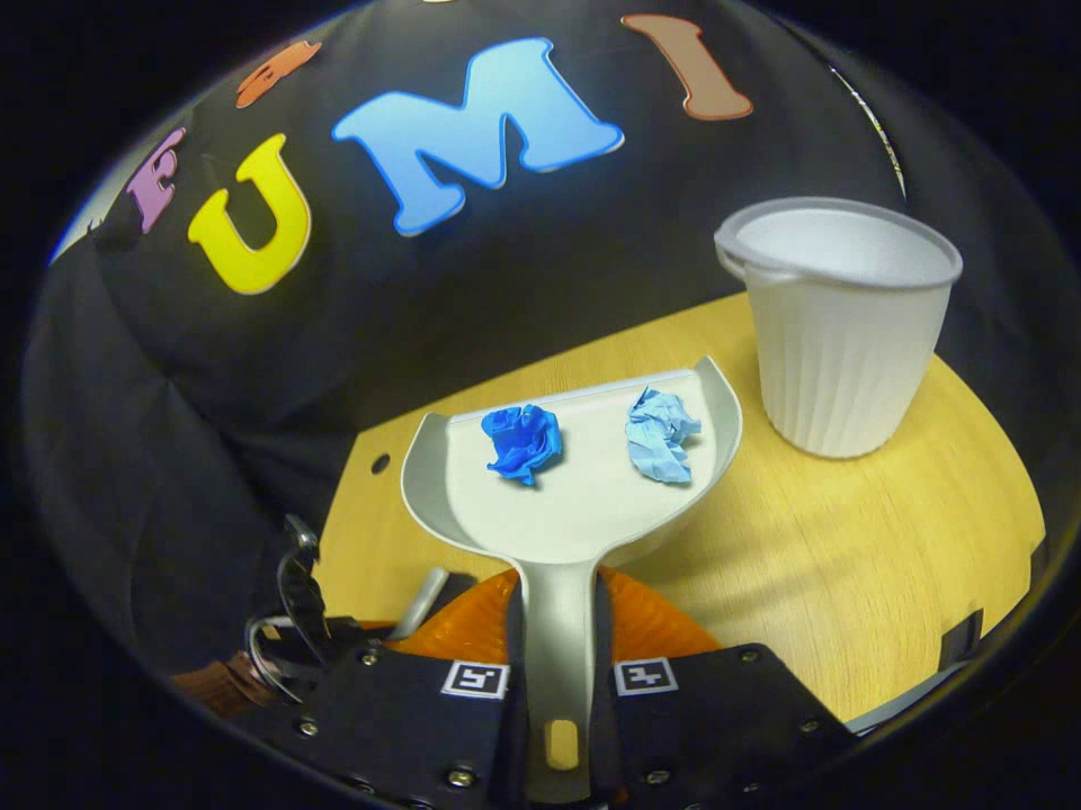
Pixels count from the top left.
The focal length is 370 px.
Q: I'm about to grab the dark blue paper wad at pixel [520, 439]. How wide is it?
A: 3.7 cm
Q: Q: distance between the pale grey dustpan at pixel [577, 506] and the dark blue paper wad at pixel [520, 439]?
A: 5.2 cm
Q: Can you tell how far the pale grey dustpan at pixel [577, 506] is from the camera?
A: 18.7 cm
